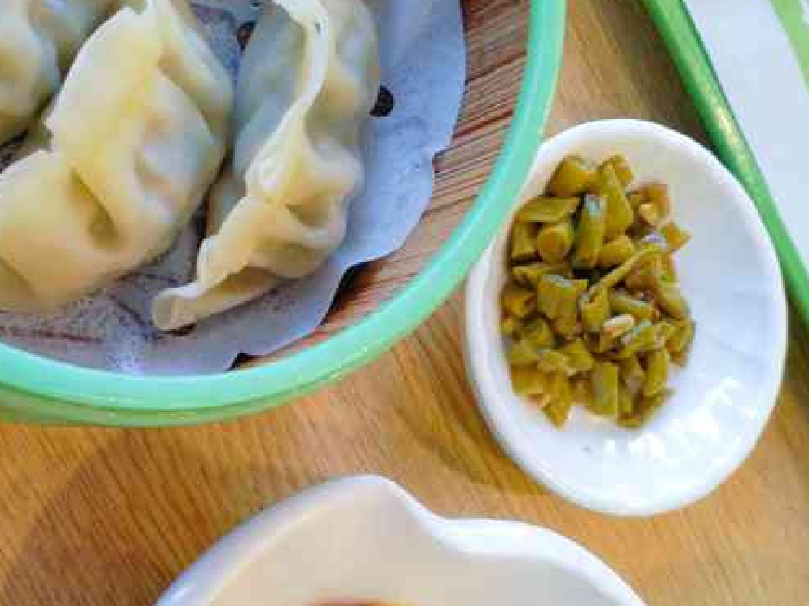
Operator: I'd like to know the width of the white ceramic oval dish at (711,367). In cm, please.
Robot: 7.0 centimeters, roughly.
